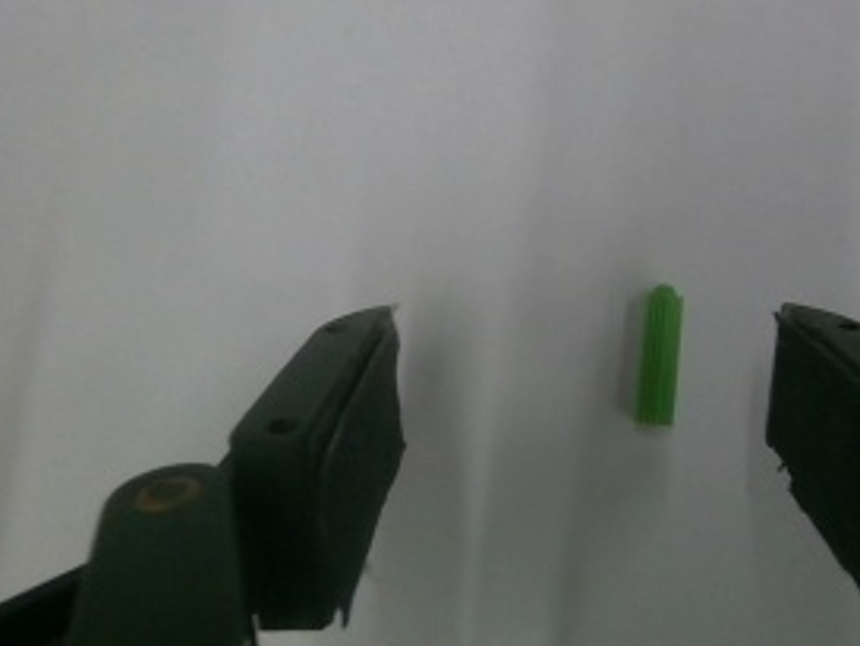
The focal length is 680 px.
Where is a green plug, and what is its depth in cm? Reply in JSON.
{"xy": [656, 354], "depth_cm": 12.5}
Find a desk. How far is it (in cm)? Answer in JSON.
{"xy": [89, 124], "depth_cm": 12.3}
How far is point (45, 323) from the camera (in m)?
0.12
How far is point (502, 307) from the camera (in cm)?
12.7
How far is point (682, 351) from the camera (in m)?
0.13
